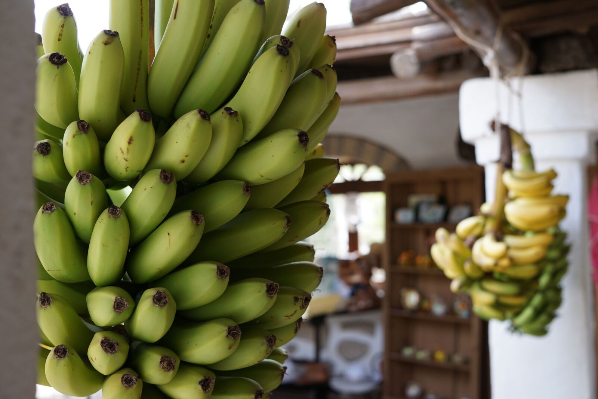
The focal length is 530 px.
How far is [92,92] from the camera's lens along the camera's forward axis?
0.46 m

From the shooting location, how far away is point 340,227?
656cm

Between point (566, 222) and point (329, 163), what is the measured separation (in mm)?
1729

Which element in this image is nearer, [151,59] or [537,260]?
[151,59]

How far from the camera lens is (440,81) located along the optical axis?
8.23 ft

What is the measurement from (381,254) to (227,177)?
4.19 metres

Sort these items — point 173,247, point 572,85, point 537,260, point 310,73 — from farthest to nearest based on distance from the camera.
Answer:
point 572,85, point 537,260, point 310,73, point 173,247

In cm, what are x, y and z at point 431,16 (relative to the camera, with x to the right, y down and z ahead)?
(57, -78, 227)

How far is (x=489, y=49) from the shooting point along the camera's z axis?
5.19 feet

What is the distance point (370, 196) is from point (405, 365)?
625 cm

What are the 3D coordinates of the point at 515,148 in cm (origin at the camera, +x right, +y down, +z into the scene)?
(69, -16, 170)

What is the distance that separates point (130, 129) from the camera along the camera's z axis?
0.45 meters

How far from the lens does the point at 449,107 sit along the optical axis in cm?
360

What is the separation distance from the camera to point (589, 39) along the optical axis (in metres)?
2.01

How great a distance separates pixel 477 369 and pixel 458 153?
4.65 ft

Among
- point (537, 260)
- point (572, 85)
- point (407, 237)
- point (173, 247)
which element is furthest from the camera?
point (407, 237)

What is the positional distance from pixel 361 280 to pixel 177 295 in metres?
3.99

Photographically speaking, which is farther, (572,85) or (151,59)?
(572,85)

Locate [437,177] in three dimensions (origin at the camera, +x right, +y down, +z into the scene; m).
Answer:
(0.93, -0.15, 3.56)

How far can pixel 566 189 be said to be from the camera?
203 cm

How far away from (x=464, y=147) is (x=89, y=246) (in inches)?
134

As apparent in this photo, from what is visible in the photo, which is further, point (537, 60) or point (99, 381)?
point (537, 60)

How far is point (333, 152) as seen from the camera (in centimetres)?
410
